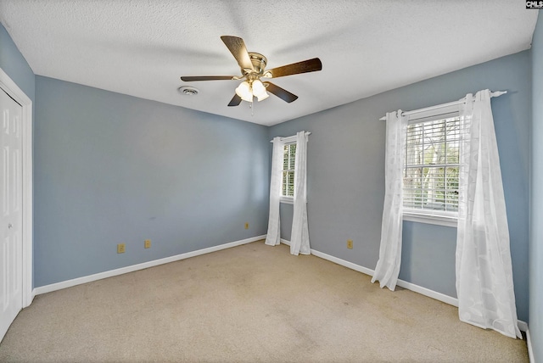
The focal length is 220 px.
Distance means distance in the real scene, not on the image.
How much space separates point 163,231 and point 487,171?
3908 mm

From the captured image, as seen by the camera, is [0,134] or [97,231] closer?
[0,134]

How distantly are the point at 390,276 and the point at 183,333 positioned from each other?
2.26 meters

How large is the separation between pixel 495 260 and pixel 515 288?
0.35 metres

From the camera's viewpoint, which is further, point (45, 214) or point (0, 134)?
point (45, 214)

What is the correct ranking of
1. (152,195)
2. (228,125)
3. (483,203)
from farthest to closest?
(228,125) > (152,195) > (483,203)

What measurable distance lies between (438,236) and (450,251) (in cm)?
17

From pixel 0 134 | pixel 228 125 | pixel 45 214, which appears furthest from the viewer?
pixel 228 125

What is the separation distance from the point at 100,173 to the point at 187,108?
153 cm

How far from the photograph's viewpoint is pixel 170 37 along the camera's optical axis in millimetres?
1758

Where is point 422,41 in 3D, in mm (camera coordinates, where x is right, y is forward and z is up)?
(1231, 1780, 1141)

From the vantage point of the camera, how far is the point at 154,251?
3211 millimetres

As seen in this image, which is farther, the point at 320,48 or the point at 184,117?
the point at 184,117

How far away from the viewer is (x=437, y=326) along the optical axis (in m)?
1.92

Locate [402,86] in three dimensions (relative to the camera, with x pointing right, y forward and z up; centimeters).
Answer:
(158, 263, 114)

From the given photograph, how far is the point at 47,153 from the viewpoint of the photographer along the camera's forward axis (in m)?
2.44

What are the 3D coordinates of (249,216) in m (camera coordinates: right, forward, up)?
(-0.45, 4.34, -0.70)

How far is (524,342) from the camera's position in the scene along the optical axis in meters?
1.74

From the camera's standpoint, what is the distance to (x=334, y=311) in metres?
2.13

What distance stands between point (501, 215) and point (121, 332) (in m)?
3.38

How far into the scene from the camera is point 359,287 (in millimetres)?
2615

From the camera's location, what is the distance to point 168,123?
3.29m

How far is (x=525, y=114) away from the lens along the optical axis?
6.16 feet
